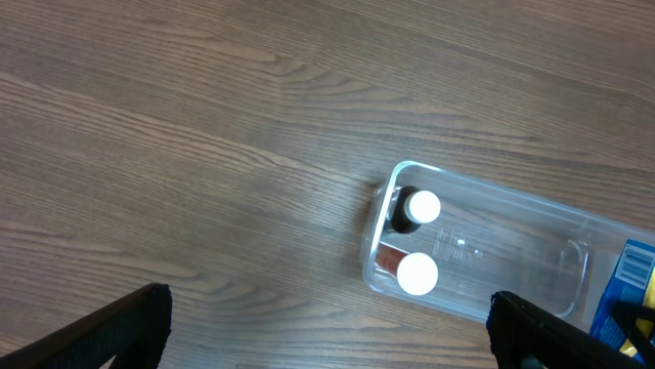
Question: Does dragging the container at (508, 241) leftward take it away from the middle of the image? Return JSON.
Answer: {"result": "no"}

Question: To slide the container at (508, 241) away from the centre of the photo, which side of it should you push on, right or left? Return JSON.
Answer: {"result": "left"}

